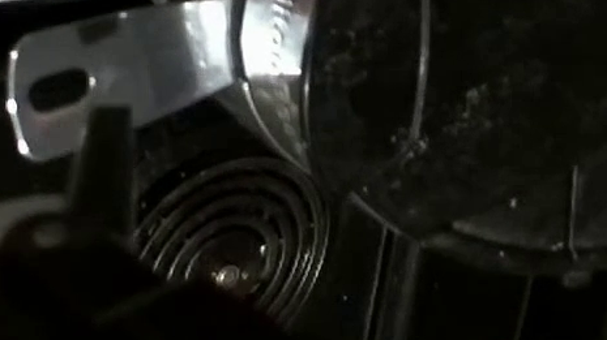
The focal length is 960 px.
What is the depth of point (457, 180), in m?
0.214
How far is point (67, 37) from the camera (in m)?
0.184
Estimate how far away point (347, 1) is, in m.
0.182
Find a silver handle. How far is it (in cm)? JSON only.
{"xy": [140, 57], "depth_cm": 19.5}
